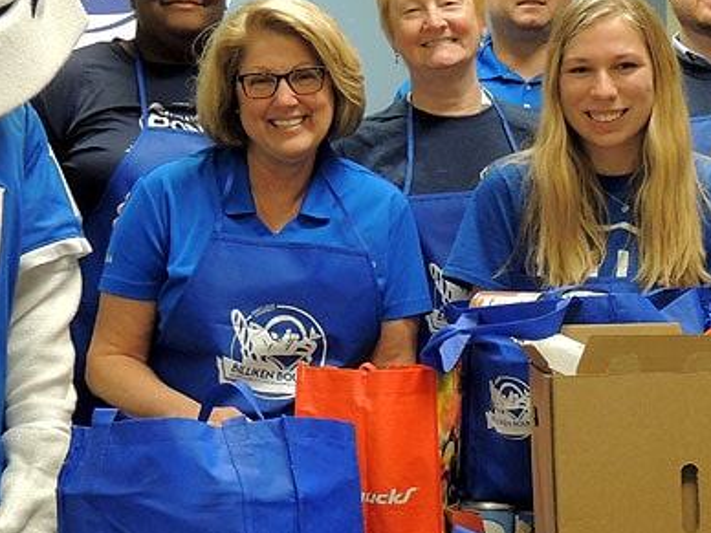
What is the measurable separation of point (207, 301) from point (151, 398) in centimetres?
18

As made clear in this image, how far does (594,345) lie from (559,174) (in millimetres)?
674

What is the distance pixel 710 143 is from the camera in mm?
2952

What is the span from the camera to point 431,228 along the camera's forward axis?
289cm

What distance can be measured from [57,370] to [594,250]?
0.88 m

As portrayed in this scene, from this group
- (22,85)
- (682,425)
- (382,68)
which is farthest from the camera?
(382,68)

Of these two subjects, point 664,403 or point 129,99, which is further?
point 129,99

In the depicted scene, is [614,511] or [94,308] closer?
[614,511]

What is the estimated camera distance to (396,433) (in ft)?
7.65

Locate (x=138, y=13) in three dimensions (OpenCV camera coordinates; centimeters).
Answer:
(-44, -52, 319)

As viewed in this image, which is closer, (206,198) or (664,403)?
(664,403)

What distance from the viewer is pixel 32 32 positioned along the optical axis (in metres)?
2.28

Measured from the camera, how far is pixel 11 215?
7.42ft

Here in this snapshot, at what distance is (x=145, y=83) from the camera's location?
3.14 metres

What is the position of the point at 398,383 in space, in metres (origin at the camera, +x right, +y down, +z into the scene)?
(0.07, 0.18, 2.32)

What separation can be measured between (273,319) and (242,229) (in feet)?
0.53

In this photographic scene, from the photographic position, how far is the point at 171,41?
313 cm

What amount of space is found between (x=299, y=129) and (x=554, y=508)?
35.9 inches

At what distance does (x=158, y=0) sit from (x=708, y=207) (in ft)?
4.15

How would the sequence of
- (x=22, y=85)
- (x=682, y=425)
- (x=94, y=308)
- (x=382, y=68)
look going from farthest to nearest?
(x=382, y=68)
(x=94, y=308)
(x=22, y=85)
(x=682, y=425)

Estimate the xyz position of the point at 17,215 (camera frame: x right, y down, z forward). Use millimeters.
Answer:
(-490, -75, 2284)

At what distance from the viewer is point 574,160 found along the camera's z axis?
8.38 feet

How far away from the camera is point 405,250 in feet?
8.47
